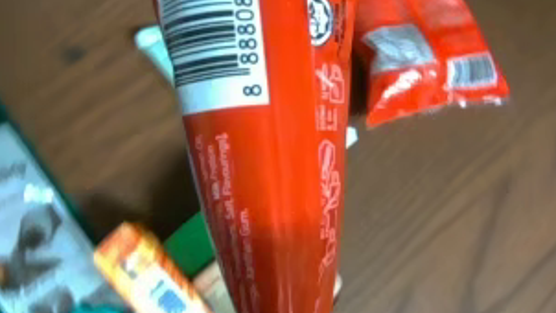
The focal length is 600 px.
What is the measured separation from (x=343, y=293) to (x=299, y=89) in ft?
1.03

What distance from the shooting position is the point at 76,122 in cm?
36.2

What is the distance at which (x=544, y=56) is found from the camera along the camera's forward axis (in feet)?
1.50

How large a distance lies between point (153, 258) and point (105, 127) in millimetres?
100

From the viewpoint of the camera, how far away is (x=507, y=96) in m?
0.42

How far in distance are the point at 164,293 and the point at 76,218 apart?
8.2 centimetres

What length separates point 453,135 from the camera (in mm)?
423

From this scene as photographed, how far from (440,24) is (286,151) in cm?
34.6

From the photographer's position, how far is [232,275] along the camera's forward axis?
85mm

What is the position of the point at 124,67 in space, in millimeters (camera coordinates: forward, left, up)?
(376, 96, 56)

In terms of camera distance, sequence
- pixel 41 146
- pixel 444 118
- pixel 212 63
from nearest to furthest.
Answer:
pixel 212 63, pixel 41 146, pixel 444 118

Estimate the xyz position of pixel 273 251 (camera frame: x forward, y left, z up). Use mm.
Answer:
(82, 1, -13)

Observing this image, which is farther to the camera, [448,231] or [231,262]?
[448,231]

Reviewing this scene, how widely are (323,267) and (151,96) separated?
305 mm

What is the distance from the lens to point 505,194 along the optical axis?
42.4 centimetres

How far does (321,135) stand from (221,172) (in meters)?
0.01

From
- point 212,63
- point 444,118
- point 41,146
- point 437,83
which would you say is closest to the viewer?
point 212,63

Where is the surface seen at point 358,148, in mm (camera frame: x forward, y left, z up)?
(403, -54, 5)

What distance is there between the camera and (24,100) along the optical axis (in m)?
0.36

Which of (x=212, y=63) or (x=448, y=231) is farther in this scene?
(x=448, y=231)

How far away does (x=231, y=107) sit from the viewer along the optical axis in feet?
0.27

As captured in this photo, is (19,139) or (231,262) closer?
(231,262)

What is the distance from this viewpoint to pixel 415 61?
1.251ft
